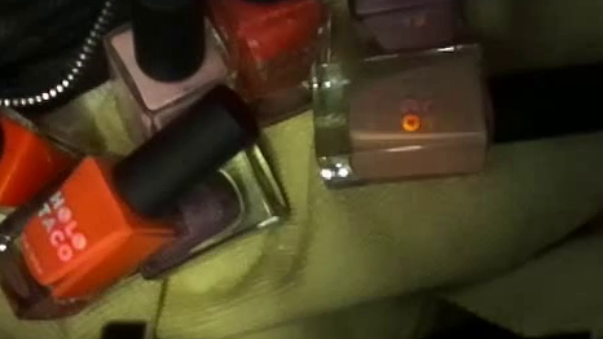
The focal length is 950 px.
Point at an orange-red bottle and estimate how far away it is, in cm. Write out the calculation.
Pixel: (79, 238)
Endpoints: (6, 293), (249, 110)
Size in the image = √((249 - 6)² + (293 - 110)²) = 304 px
True size ≈ 7.9 cm
Distance from the camera = focal length · true size / size in the image = 950 · 7.9 / 304 = 24.7 cm
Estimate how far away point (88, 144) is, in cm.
25.5
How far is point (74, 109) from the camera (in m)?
0.248
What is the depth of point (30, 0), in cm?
21.9
